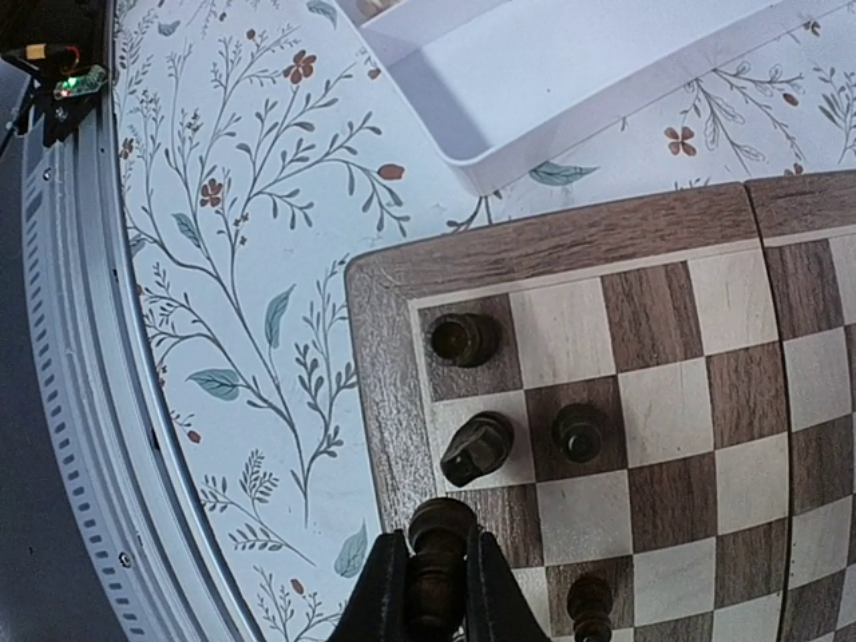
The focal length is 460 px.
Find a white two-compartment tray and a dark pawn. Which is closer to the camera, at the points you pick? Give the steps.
White two-compartment tray: at (510, 80), depth ≈ 16.9 cm
Dark pawn: at (462, 340), depth ≈ 11.6 cm
Compare the depths: 11.6 < 16.9
Answer: dark pawn
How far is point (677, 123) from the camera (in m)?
0.153
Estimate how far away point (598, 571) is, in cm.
12.8
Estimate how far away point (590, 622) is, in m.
0.107
